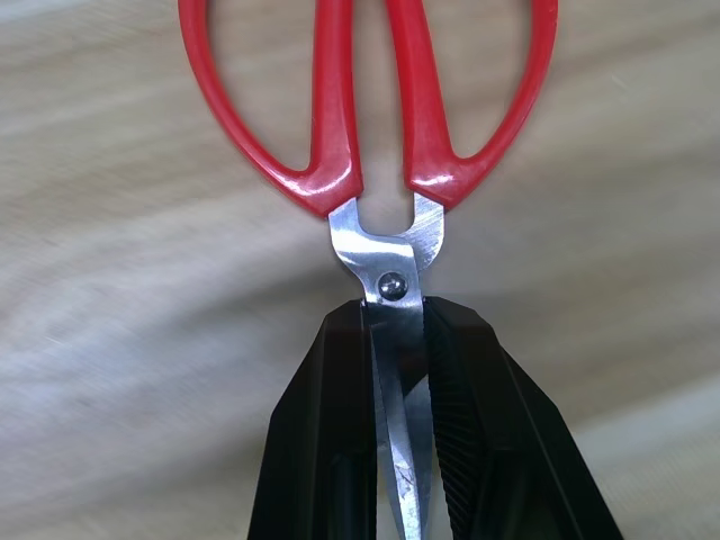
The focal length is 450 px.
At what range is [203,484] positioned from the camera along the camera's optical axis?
0.103 m

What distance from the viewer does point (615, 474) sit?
0.108 m

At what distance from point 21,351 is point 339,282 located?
7.6cm

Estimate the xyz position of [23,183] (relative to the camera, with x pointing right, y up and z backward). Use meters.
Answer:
(-0.080, 0.021, -0.103)

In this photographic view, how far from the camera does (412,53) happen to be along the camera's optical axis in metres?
0.103

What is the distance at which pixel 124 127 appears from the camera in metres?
0.104

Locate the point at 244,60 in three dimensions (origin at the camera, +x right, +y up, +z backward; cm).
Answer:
(-2.8, 5.0, -10.4)

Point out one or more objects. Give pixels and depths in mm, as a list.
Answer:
- red-handled scissors (336, 126): 100 mm

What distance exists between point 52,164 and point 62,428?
0.204 feet

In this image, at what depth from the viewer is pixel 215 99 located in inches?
4.04

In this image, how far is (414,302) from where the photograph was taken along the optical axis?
0.324 feet

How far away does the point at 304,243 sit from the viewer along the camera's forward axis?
10.6cm

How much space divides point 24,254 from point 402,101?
97mm

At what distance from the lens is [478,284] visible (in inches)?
4.26

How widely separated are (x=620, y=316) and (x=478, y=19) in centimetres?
8.0
